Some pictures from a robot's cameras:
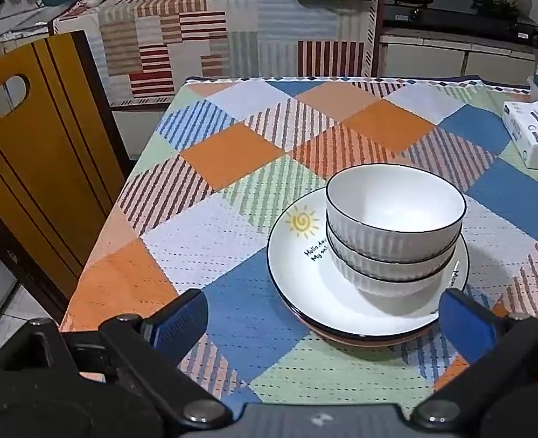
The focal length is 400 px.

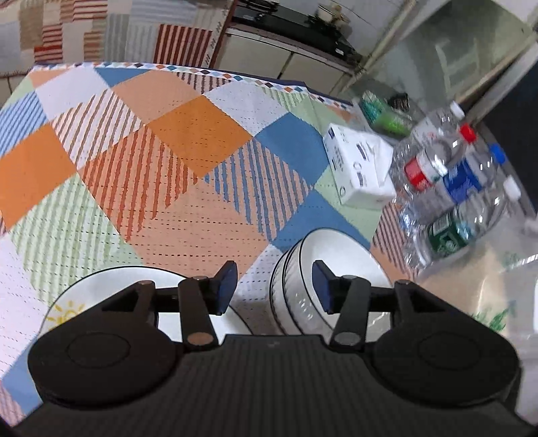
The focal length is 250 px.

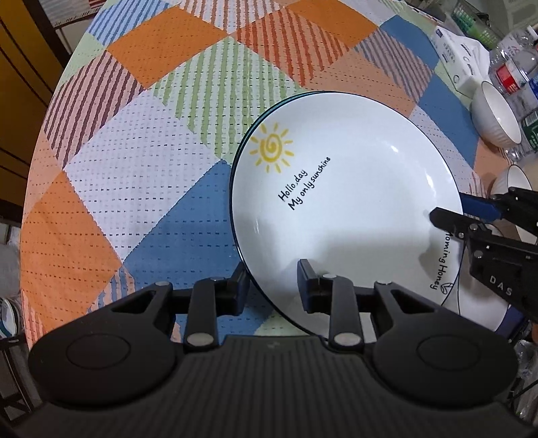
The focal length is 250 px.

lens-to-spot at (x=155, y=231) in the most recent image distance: 192 millimeters
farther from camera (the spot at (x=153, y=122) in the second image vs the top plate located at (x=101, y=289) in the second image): The spot at (x=153, y=122) in the second image
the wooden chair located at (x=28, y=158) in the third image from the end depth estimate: 600 millimeters
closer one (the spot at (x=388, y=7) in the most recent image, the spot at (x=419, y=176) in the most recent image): The spot at (x=419, y=176) in the most recent image
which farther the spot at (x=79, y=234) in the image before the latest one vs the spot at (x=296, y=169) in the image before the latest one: The spot at (x=296, y=169) in the image before the latest one
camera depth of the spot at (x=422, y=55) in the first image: 1382 millimeters
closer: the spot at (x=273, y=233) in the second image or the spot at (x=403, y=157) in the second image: The spot at (x=273, y=233) in the second image
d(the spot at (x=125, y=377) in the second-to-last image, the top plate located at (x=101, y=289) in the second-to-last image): 169 millimeters
